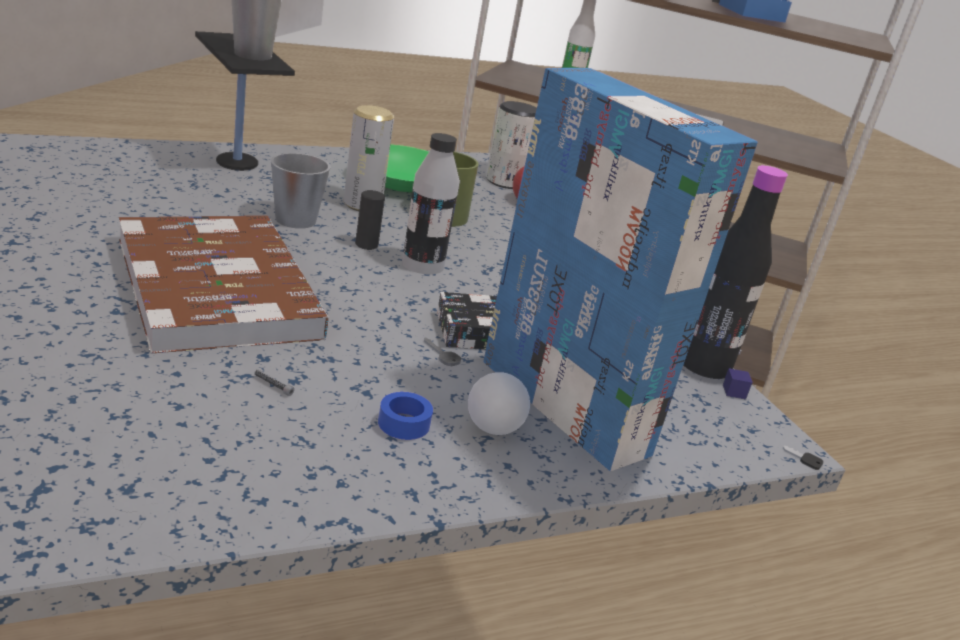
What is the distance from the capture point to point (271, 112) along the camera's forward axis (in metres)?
4.109

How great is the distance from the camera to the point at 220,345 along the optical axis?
0.874m

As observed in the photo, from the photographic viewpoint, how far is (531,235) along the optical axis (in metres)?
0.844

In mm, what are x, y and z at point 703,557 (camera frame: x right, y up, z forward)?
(484, -514, 1962)

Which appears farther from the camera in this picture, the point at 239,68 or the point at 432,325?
the point at 239,68

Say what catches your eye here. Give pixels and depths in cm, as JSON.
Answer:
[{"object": "book", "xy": [217, 283], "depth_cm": 92.6}]

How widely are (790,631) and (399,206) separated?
1.203m

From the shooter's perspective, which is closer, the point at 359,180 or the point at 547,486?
the point at 547,486

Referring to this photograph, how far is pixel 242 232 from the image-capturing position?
1.041 m

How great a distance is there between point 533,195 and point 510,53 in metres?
1.568

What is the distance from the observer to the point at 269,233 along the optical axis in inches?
41.40

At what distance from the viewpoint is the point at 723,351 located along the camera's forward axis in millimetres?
979

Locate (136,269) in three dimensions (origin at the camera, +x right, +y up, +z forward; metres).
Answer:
(-0.349, 0.051, 0.922)

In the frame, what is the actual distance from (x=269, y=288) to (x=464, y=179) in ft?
1.213

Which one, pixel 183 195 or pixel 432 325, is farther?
pixel 183 195

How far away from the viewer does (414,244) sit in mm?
1080

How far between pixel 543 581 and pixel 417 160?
90.2cm

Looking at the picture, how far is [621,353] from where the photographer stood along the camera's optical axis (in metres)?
0.775
